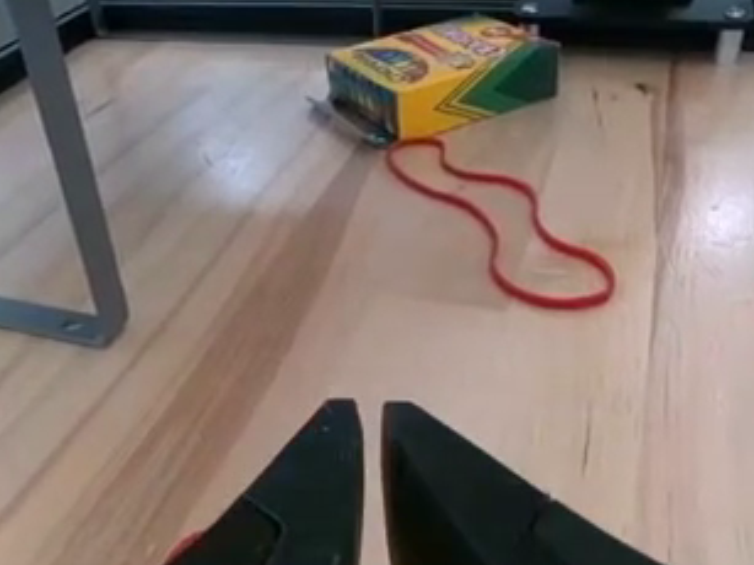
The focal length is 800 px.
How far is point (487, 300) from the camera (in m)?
0.280
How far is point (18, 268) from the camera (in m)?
0.330
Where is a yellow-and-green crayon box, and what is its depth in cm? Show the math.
Location: (433, 77)
Edge pixels: (333, 104), (559, 48)
Apparent size = sqrt((559 - 333)^2 + (104 - 48)^2) = 233 px
Actual size: about 11.8 cm
Depth = focal length * actual size / apparent size = 800 * 11.8 / 233 = 40.5 cm
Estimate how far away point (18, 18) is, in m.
0.216
